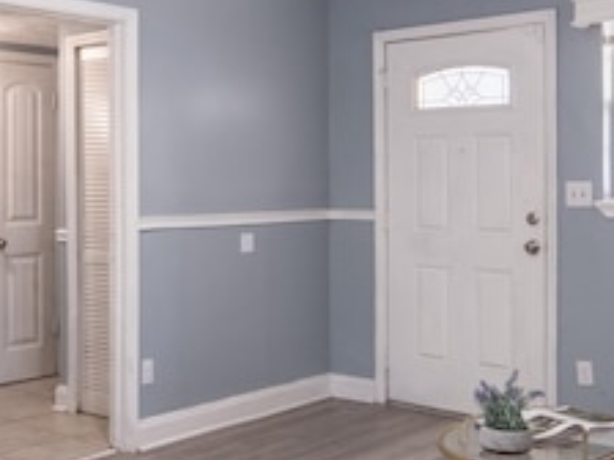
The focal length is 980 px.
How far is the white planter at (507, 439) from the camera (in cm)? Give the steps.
Endpoints: (477, 437), (533, 441)
True span ≈ 17.9 cm
Span in pixels = √((533 - 477)² + (441 - 437)²) = 56 px
Distance = focal length · true span / span in pixels = 980 · 17.9 / 56 = 313.2 cm
